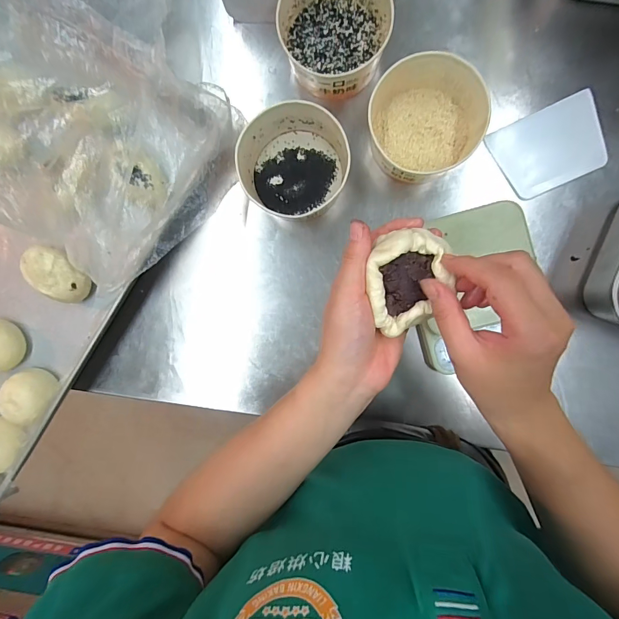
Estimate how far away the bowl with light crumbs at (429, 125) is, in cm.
44.1
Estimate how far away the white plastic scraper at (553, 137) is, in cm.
45.6
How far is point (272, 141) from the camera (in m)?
0.43
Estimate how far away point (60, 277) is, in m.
0.47
